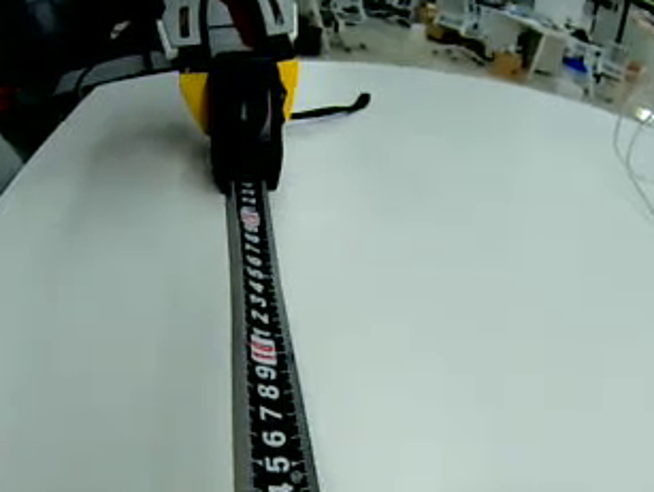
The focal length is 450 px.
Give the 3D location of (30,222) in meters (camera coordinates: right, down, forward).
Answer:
(-0.196, -0.029, 0.259)

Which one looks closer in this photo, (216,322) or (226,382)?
(226,382)

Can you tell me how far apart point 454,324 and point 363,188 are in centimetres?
12.6

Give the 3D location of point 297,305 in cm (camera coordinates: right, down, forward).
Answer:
(-1.4, 2.7, 20.5)

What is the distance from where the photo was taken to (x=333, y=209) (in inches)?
10.79

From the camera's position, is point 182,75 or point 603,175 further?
point 603,175

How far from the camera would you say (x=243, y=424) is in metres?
0.146

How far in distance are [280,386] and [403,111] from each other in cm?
35.1

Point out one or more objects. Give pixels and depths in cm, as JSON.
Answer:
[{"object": "case", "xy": [246, 120], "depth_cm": 26.5}, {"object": "blade", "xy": [269, 450], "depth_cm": 13.6}]

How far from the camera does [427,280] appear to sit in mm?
228

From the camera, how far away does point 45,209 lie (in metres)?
0.271

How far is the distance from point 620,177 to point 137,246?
0.458m

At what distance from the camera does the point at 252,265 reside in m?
0.214

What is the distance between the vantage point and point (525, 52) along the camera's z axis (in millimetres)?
4006

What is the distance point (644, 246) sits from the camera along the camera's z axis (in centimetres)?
30.0

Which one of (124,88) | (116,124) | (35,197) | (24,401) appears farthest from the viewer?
(124,88)

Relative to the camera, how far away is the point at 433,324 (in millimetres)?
203

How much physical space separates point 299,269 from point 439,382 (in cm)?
9.0
